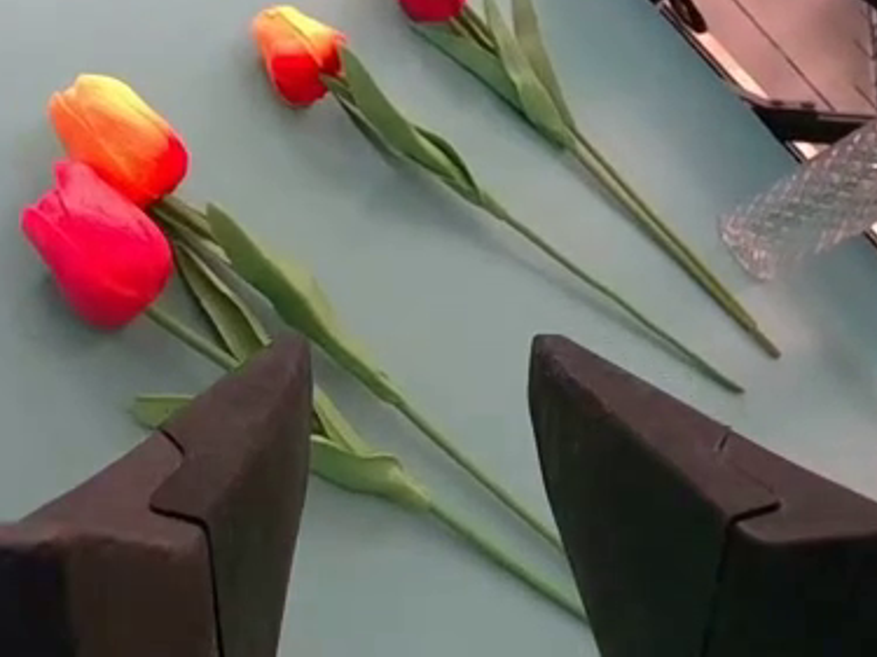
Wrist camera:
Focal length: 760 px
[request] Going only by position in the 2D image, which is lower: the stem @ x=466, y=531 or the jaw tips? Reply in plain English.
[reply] The stem @ x=466, y=531 is lower in the 2D image.
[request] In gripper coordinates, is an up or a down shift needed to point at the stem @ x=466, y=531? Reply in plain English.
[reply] To aim directly at the stem @ x=466, y=531, the end effector must shift, in its own frame, down.
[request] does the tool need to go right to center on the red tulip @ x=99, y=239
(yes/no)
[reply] no
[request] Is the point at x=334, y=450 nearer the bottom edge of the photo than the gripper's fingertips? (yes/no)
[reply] Yes.
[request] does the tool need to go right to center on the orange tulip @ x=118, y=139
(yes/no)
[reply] no
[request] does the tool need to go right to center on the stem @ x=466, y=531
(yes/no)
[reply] yes
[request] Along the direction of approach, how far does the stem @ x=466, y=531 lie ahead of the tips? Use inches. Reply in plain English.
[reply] The fingertips would draw level with the stem @ x=466, y=531 after a forward move of 4.5 inches.
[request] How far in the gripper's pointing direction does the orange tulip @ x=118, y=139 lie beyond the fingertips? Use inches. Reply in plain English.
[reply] Moving straight along its axis, the tool tip reaches the level of the orange tulip @ x=118, y=139 after 4.9 inches.
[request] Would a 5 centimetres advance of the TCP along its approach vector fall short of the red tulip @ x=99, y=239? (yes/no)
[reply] yes
